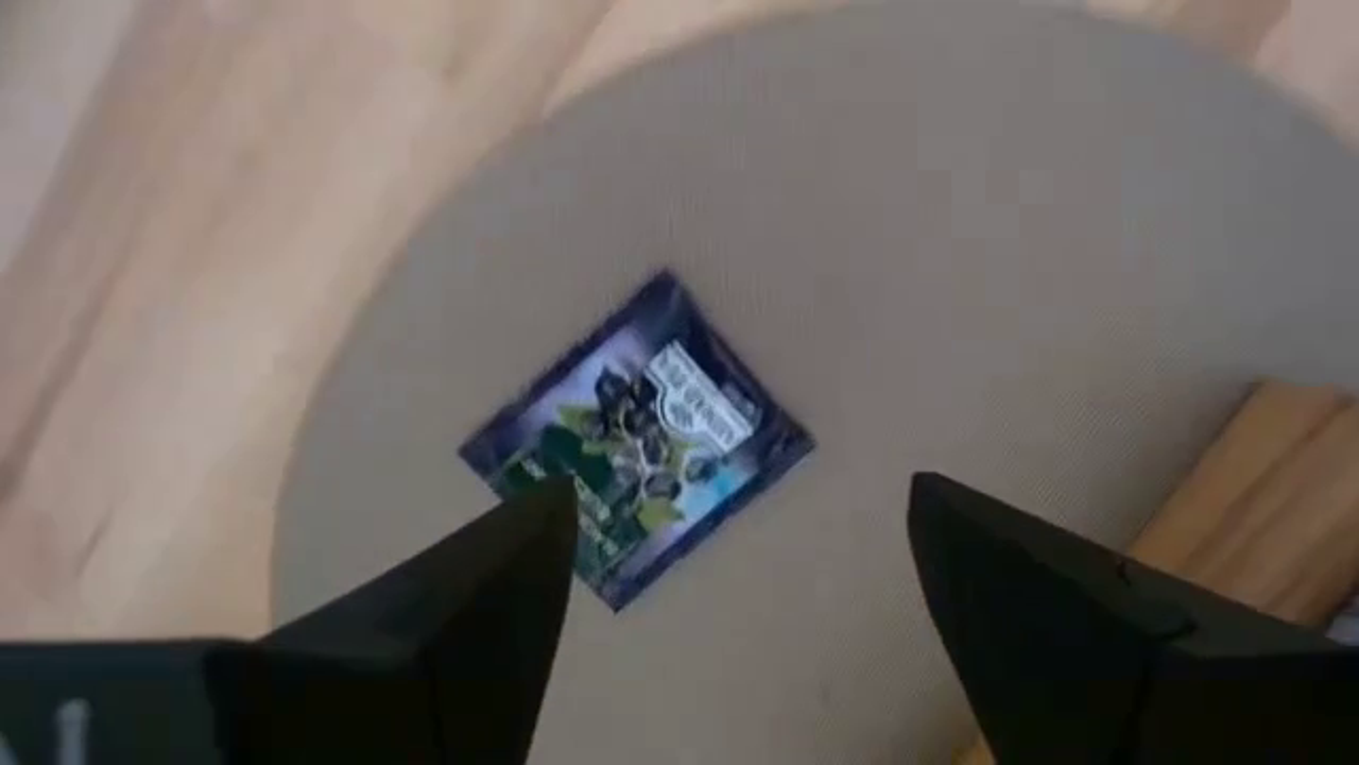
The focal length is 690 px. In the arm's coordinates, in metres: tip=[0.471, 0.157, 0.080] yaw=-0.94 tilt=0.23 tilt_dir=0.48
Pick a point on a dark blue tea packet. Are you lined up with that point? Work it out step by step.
Dark blue tea packet: at (648, 417)
Going straight down, the gripper lands at: (713, 423)
Gap right in the picture ≈ -0.017 m
Gap up in the picture ≈ 0.002 m
Picture right, in the arm's axes = (cos(yaw), sin(yaw)) = (cos(-0.94), sin(-0.94)) = (0.590, -0.808)
Picture up, in the arm's axes = (-sin(yaw), cos(yaw)) = (0.808, 0.590)
Move = gap right × picture right + gap up × picture up = -0.017 × (0.590, -0.808) + 0.002 × (0.808, 0.590) = (-0.008, 0.015) m
Goal = tip + move = (0.471, 0.157) + (-0.008, 0.015) = (0.463, 0.172) m
Length of the move = √((-0.008)² + 0.015²) = 0.017 m
Lined up (within 0.02 m)? 0.017 < 0.02, so yes
